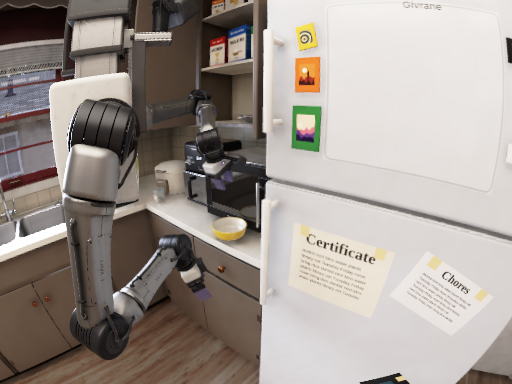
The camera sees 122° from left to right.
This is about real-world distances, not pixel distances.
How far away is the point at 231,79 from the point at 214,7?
1.664ft

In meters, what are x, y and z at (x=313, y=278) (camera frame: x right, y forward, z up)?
(0.155, 0.603, -0.233)

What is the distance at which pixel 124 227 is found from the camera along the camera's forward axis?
4.276 ft

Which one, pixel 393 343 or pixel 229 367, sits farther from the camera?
pixel 229 367

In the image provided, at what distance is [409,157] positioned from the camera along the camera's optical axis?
1.269ft

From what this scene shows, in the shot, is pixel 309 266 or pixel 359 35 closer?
pixel 359 35

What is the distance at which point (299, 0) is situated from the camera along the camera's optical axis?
16.46 inches

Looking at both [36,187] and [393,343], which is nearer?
[393,343]

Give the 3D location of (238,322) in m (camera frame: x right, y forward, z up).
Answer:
(-0.089, 1.095, -0.665)

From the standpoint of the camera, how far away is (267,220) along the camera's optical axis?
57.7 cm

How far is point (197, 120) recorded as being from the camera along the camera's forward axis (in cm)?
134.9

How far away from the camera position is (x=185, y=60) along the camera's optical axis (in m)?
1.152

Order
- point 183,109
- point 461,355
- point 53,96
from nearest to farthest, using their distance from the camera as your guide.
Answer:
point 53,96 < point 461,355 < point 183,109

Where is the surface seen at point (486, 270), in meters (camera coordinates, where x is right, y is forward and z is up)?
(0.477, 0.312, -0.162)

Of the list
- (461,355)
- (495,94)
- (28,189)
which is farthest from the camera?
(28,189)

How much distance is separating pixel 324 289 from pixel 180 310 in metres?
1.471

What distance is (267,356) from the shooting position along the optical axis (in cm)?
85.4

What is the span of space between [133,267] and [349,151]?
149.0 centimetres

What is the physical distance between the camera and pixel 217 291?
1.125 m

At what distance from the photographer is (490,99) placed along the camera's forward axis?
9.95 inches

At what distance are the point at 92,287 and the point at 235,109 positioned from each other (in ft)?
4.670

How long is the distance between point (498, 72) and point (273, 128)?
515mm

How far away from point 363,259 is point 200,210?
0.962 m
